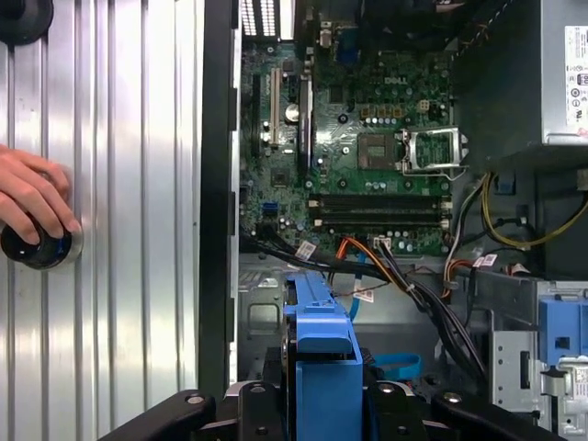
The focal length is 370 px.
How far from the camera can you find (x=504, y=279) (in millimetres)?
305

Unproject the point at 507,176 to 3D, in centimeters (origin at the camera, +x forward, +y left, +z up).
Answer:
(42.8, -25.5, 5.7)

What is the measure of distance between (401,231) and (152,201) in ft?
0.96

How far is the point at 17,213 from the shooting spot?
0.36 m

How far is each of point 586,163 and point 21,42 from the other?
0.63m

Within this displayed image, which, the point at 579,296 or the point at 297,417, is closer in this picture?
the point at 297,417

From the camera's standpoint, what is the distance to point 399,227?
409 mm

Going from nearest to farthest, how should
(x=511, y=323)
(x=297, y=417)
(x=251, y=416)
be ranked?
1. (x=251, y=416)
2. (x=297, y=417)
3. (x=511, y=323)

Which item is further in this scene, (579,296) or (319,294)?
(579,296)

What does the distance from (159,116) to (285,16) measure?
0.18 meters

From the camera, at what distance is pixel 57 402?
1.388 ft

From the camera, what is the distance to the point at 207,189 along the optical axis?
257 mm

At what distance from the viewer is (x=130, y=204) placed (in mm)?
432

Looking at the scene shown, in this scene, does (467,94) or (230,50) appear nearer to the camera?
(230,50)

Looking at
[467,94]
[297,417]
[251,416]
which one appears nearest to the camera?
[251,416]

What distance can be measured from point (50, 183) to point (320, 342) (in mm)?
402

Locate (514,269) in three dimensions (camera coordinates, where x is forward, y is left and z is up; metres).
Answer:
(0.360, -0.221, -0.045)

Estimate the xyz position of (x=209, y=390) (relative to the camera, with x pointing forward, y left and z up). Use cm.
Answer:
(25.3, 5.8, -11.5)

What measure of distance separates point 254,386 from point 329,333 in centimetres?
2.9

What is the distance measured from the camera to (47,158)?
431mm

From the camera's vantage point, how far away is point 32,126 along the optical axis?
431 mm

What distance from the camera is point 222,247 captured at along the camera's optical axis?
0.26 m

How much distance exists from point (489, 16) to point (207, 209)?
32.3cm
